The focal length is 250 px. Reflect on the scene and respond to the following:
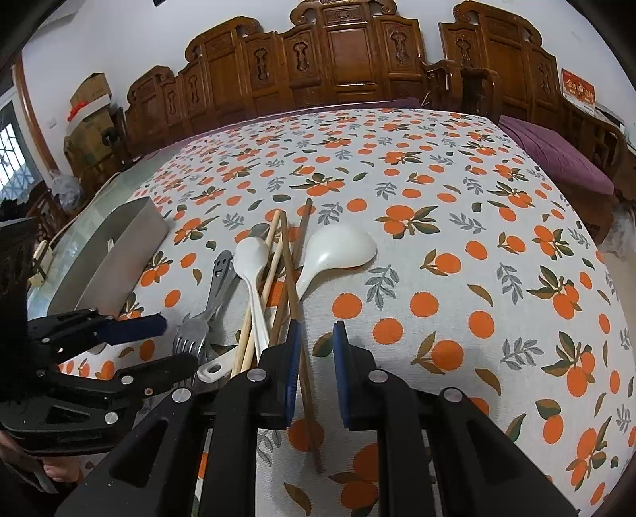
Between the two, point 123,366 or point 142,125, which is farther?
point 142,125

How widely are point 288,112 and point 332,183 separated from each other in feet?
3.342

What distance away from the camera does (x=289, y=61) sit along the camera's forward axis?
0.903 m

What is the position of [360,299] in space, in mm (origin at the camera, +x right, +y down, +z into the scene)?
(31, 22, 170)

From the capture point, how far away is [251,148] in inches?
16.68

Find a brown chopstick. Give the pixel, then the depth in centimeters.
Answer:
(296, 302), 17.1 centimeters

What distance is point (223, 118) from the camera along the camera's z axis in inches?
45.73

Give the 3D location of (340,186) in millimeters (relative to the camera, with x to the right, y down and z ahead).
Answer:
(27, -93, 269)

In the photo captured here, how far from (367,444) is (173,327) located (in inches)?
6.94

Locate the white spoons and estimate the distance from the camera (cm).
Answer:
(251,263), 18.7 cm

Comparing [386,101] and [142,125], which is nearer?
[386,101]

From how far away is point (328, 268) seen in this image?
179 millimetres

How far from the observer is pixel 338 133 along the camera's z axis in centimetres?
39.3

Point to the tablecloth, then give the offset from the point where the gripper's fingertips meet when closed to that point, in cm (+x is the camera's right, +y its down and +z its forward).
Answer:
(477, 239), offset (14.3, -6.3, 5.5)

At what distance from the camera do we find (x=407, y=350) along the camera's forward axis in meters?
0.140

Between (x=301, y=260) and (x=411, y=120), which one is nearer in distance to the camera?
(x=301, y=260)

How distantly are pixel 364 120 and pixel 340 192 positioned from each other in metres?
0.284

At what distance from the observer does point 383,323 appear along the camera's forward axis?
0.509ft

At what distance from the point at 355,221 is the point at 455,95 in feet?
1.847

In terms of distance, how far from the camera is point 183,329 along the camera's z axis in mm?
157
